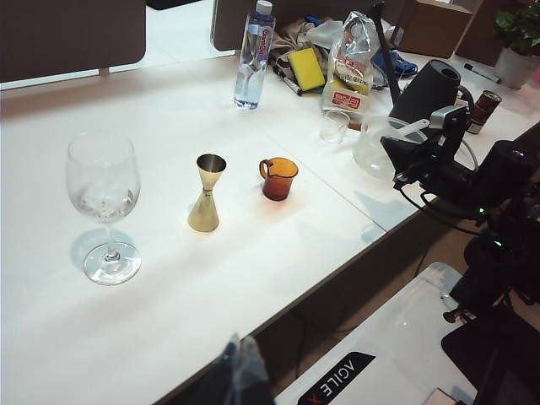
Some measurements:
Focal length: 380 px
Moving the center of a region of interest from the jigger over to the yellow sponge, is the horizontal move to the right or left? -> right
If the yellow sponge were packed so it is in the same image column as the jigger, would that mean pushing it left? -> yes
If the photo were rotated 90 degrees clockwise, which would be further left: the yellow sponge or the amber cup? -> the amber cup
